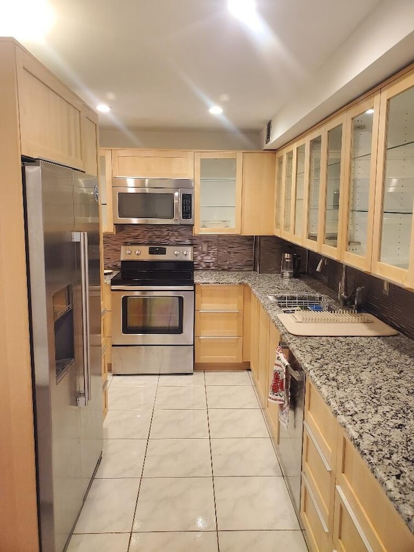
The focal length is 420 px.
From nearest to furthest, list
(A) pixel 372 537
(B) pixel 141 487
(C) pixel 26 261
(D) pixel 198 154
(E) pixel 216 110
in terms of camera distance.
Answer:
1. (A) pixel 372 537
2. (C) pixel 26 261
3. (B) pixel 141 487
4. (E) pixel 216 110
5. (D) pixel 198 154

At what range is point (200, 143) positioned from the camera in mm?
4406

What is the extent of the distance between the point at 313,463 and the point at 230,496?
0.68 metres

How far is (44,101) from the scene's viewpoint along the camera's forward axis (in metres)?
1.75

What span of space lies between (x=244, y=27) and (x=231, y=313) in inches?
102

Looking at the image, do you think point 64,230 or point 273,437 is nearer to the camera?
point 64,230

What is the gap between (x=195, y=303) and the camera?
13.0ft

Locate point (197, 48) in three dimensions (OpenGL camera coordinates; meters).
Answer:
(-0.05, 1.13, -2.09)

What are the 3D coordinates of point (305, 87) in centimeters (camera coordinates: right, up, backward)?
(61, 117, -263)

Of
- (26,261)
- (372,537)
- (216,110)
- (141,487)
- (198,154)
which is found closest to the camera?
(372,537)

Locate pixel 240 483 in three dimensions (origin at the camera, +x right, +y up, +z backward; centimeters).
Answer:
(19, -119, -243)

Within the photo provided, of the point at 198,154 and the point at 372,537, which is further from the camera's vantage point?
the point at 198,154

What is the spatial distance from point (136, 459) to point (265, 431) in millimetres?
928

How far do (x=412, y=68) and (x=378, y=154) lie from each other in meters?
0.37

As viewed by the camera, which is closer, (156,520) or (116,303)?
(156,520)

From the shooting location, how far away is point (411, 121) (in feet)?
5.55

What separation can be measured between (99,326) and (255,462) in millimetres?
1282

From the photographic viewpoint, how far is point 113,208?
403cm

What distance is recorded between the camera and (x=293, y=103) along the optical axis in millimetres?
2932

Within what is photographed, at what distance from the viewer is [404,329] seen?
2.26 meters

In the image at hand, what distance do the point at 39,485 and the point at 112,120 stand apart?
3.15m

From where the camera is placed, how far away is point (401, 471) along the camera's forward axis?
3.75 ft

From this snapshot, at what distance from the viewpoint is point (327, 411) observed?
5.56 ft
